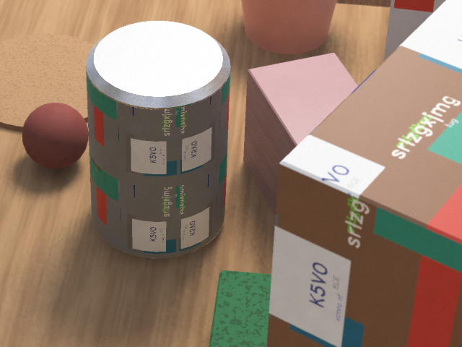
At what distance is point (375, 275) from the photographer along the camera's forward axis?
406 millimetres

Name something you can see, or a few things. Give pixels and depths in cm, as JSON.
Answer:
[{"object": "can", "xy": [158, 138], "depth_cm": 74.3}]

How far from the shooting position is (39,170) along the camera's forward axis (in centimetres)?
85.5

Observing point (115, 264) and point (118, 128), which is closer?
point (118, 128)

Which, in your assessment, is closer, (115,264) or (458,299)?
(458,299)

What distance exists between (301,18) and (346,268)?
1.745 feet

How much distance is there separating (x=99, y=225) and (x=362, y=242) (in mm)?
415

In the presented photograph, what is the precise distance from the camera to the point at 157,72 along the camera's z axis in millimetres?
746

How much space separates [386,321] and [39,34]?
57.9 cm

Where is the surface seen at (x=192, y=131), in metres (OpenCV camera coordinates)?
(-0.019, -0.021, 0.746)

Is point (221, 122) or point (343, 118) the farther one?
point (221, 122)

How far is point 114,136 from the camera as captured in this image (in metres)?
0.750

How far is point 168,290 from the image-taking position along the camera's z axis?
78.3cm

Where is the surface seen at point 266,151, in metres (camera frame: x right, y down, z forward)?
(0.020, -0.012, 0.822)

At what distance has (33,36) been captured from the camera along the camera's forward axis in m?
0.950

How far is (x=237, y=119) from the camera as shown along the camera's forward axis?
2.944ft

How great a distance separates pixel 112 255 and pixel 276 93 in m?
0.125

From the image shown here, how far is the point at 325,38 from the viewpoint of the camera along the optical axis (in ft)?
3.154
